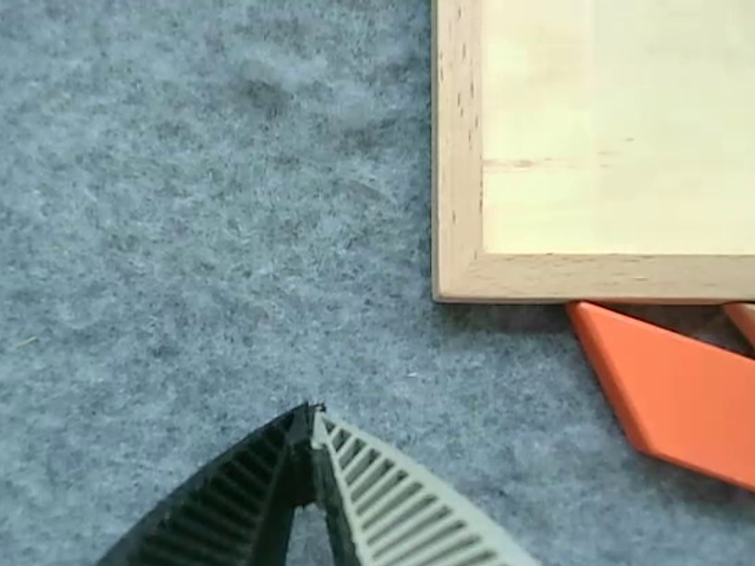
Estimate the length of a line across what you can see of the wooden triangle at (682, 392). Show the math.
Physical size ≈ 2.5 cm
Opposite edges: (660, 457), (699, 342)
Size in pixels = √((699 − 660)² + (457 − 342)²) = 121 px
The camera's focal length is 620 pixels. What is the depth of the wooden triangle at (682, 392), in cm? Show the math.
Distance = focal length × physical size / size in pixels = 620 × 2.5 / 121 = 12.8 cm
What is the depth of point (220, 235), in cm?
13.7
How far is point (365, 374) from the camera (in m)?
0.14
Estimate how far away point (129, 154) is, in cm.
13.8
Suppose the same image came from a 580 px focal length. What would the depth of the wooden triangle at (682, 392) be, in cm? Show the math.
Distance = focal length × physical size / size in pixels = 580 × 2.5 / 121 = 12.0 cm
